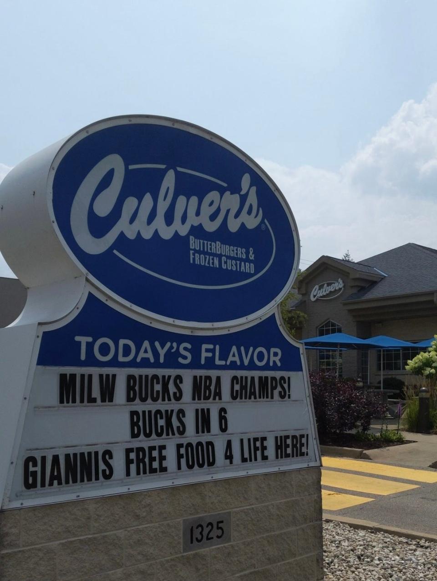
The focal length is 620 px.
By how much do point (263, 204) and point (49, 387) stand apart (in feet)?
8.10

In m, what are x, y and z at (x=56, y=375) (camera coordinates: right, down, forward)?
(-0.96, 0.50, 3.67)

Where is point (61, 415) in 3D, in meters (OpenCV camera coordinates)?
(-0.92, 0.73, 3.64)

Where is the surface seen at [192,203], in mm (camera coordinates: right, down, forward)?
(-192, -648, 4629)

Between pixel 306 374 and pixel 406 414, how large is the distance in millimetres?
12099

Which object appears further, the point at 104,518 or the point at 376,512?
the point at 376,512

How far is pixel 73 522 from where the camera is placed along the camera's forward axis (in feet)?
11.7

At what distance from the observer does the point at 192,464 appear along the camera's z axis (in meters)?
4.27

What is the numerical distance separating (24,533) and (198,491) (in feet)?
4.26

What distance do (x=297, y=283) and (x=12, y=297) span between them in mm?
14621

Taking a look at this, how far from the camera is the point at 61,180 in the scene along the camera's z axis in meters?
3.91

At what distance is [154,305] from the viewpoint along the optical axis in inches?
167

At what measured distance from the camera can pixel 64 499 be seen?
3557 millimetres

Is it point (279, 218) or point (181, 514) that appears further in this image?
point (279, 218)

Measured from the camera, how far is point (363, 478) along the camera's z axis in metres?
10.6

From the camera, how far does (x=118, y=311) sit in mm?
4055

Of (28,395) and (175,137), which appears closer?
(28,395)

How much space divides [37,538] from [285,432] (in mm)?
2238

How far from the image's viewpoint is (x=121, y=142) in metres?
4.27

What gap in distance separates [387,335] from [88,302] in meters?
25.8

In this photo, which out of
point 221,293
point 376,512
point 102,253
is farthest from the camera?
point 376,512

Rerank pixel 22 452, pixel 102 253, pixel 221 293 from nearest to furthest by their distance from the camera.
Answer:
pixel 22 452, pixel 102 253, pixel 221 293

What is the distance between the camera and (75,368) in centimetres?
377
